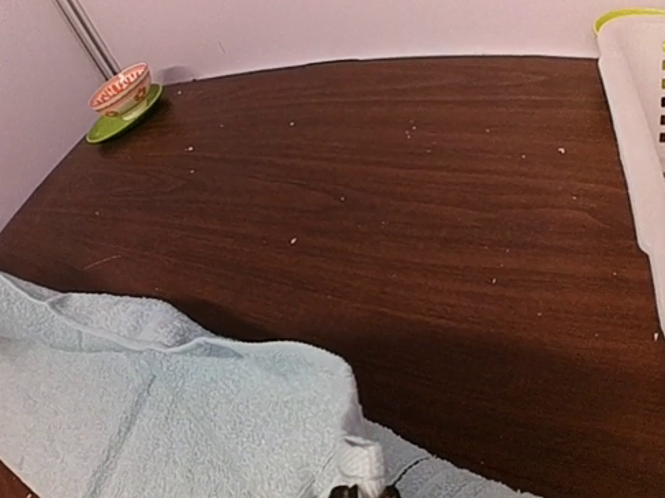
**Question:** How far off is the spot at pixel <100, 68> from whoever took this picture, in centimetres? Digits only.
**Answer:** 80.6

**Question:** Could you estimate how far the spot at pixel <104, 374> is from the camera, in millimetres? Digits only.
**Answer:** 337

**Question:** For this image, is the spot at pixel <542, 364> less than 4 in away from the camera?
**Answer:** No.

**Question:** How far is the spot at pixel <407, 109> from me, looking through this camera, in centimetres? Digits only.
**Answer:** 43.3

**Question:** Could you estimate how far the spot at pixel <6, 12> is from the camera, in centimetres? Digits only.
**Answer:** 61.3

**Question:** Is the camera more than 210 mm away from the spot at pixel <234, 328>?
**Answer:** Yes.

